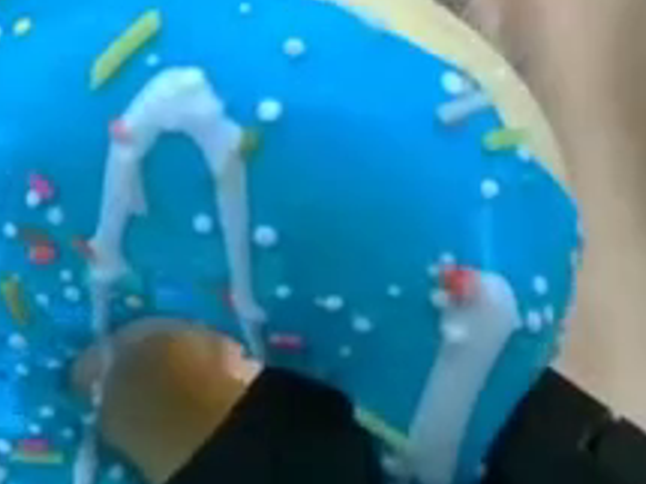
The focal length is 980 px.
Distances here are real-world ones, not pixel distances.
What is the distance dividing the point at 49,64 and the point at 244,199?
20mm

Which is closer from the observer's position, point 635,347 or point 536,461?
point 536,461

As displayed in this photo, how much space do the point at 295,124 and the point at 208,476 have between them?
25mm

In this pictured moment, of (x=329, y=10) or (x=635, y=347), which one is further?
(x=635, y=347)

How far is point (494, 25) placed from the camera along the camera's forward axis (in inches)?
9.69

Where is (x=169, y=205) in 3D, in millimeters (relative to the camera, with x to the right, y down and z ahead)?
(-12, -3, 76)

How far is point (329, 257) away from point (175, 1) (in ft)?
0.076

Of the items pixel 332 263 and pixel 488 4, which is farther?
pixel 488 4

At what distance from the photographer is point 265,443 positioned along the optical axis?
7.1cm

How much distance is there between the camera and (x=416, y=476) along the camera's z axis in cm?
7.7

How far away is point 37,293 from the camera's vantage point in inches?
3.27

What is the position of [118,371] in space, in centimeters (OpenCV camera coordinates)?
(-1.8, 1.1, 8.8)

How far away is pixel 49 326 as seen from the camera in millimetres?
85

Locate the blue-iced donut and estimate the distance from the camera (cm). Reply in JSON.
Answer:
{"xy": [202, 235], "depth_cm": 7.6}

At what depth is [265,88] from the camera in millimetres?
72

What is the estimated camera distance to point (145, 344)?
8.7cm

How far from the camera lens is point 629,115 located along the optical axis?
23.6 cm
